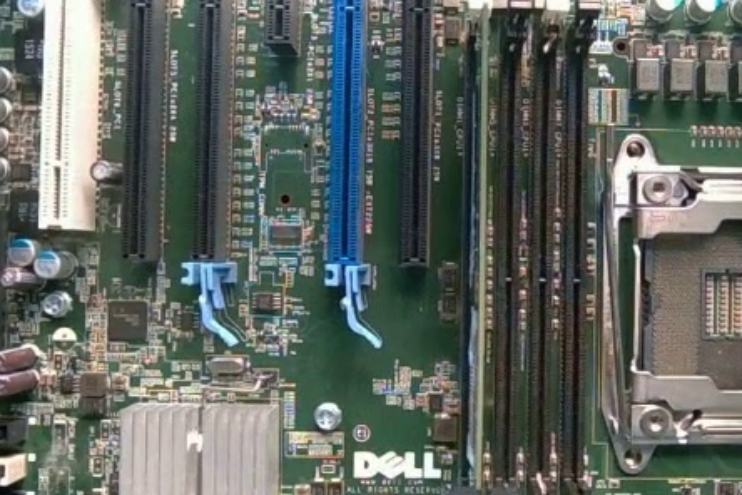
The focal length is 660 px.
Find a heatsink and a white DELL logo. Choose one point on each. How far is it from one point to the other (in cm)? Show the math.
Heatsink: pixel (198, 465), depth ≈ 19.4 cm
White DELL logo: pixel (395, 465), depth ≈ 20.2 cm
Difference in the image plane ≈ 5.8 cm
Depth difference = 20.2 − 19.4 = 0.8 cm
Straight-line distance = √(difference in the image plane² + depth difference²) = √(5.8² + 0.8²) = 5.9 cm
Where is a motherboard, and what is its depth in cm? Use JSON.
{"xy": [447, 189], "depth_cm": 20.5}
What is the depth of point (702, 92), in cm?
20.3
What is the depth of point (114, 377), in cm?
20.0
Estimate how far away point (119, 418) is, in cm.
20.0
